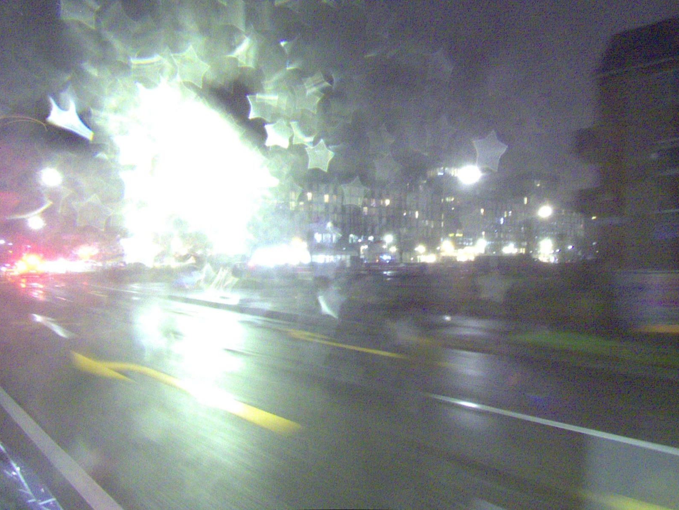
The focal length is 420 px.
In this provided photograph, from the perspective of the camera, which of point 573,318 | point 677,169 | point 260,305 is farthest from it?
point 677,169

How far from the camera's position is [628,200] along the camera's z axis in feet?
58.0

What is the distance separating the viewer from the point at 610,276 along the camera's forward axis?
18073mm

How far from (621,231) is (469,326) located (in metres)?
11.2

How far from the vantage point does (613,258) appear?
17992 mm

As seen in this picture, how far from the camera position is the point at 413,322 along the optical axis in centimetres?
1256

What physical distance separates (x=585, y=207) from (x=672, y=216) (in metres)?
3.63

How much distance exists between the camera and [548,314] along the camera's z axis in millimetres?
9862

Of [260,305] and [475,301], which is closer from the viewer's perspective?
[475,301]

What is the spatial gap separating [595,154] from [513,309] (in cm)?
1202

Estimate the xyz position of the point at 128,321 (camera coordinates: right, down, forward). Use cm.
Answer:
(-525, 161, 1065)

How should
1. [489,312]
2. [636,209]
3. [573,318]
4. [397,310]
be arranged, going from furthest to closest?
1. [636,209]
2. [397,310]
3. [489,312]
4. [573,318]

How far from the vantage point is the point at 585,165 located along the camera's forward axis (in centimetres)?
2213

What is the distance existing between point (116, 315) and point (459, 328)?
9.46m

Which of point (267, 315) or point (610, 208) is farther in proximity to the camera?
point (610, 208)

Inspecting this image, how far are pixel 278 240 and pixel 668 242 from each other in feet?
200

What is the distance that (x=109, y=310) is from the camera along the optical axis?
518 inches

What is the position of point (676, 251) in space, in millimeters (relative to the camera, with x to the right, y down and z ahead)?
(13419, -139, 16564)

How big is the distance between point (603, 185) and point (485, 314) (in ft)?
39.2

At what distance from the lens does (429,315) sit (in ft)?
39.7

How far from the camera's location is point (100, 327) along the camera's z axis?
381 inches

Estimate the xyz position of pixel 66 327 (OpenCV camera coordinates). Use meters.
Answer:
(-6.27, 1.61, 9.87)
